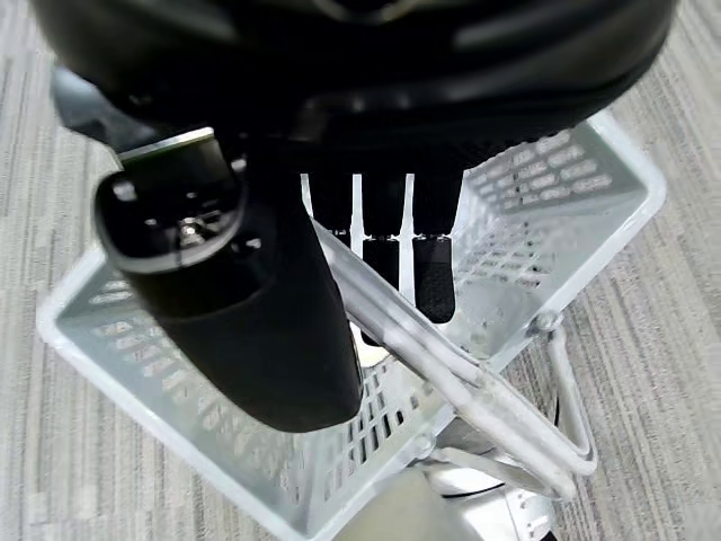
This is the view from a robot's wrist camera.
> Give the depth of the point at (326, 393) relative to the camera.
3.5 in
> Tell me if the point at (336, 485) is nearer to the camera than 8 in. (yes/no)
no
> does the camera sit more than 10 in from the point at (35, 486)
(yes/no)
yes
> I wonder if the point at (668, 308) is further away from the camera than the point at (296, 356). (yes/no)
yes
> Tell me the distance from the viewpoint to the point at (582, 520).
21.2 in
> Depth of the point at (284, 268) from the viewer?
2.5 in
